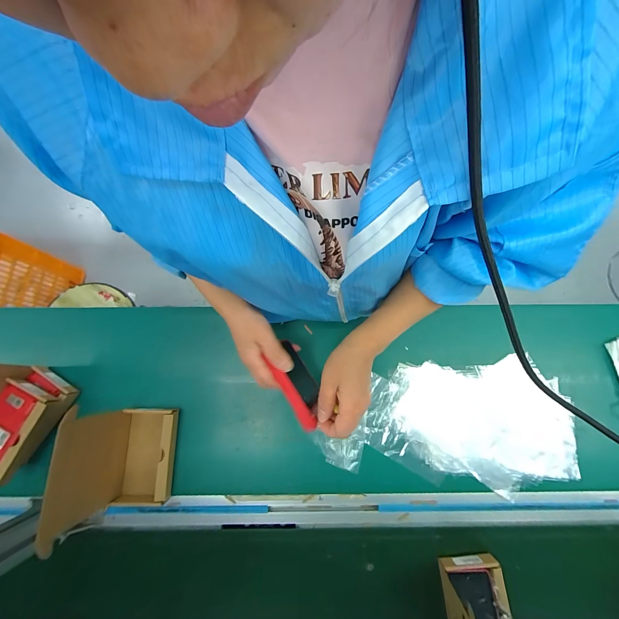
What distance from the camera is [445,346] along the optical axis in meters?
0.489

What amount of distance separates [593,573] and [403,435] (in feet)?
1.184

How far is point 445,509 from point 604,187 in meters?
0.461

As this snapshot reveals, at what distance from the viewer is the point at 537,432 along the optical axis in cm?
45.0

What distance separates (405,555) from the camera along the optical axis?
0.428 metres

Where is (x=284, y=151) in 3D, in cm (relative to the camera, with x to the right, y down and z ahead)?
(-1.4, -9.2, 16.5)

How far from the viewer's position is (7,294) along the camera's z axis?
1.190 metres

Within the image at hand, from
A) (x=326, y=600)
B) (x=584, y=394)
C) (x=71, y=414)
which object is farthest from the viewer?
(x=584, y=394)

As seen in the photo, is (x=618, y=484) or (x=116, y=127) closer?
(x=116, y=127)

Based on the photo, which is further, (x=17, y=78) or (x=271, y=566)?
(x=271, y=566)

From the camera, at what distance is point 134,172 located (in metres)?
0.180

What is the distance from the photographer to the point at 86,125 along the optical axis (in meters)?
0.172

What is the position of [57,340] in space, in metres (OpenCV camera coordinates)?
(-0.435, 0.054, 0.488)

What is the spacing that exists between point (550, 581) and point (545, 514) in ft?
0.300

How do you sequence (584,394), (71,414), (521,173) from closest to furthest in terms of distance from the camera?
(521,173) < (71,414) < (584,394)

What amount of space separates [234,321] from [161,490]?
0.291 meters

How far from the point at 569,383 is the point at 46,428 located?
866 mm

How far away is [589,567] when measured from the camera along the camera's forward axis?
1.456 feet

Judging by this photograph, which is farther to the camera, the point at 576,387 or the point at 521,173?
the point at 576,387

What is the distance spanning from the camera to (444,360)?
484 millimetres

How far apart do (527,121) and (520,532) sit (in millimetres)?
590

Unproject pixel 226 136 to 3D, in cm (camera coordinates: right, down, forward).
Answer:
(-4.7, -9.8, 16.1)

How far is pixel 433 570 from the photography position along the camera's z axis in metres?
0.424
